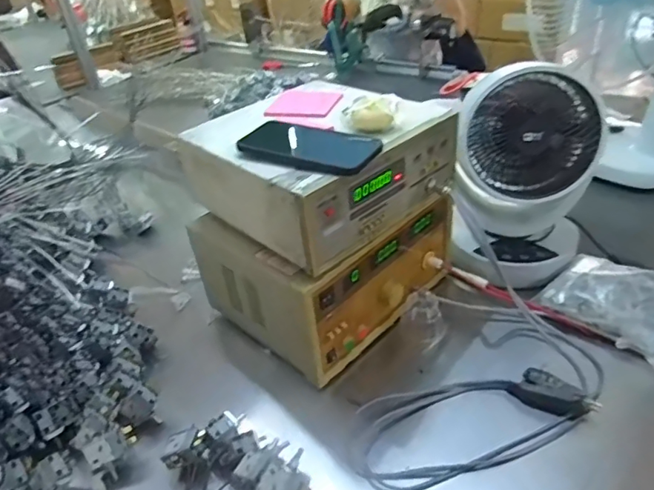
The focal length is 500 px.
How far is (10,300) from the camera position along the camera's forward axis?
0.810m

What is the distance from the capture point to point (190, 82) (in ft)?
5.699

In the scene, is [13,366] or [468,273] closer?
[13,366]

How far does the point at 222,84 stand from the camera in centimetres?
160.6

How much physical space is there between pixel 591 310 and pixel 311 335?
392 millimetres

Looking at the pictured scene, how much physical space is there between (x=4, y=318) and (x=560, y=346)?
828mm

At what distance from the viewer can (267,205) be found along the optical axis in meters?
0.572

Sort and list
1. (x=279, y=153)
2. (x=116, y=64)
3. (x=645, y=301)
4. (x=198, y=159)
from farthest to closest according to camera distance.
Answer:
(x=116, y=64) → (x=645, y=301) → (x=198, y=159) → (x=279, y=153)

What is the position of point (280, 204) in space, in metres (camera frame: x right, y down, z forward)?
(-0.052, -0.044, 0.549)

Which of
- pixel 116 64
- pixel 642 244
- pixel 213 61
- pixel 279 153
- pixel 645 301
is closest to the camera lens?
pixel 279 153

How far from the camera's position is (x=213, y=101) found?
1.543 m

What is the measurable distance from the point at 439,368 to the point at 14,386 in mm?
609

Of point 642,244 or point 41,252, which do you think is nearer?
point 41,252

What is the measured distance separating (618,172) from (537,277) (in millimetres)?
402

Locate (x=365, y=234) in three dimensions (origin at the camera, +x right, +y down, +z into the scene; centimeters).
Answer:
(4.6, -1.3, 61.8)

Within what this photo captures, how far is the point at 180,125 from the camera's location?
1509 mm

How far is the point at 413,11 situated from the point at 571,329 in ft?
4.196

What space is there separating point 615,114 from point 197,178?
1.011 meters

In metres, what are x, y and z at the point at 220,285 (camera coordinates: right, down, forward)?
(-0.158, 0.059, 0.733)

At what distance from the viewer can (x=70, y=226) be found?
96.0 cm

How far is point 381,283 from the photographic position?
2.344 feet

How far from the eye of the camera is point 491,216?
832 mm

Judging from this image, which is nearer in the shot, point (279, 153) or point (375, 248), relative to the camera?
point (279, 153)
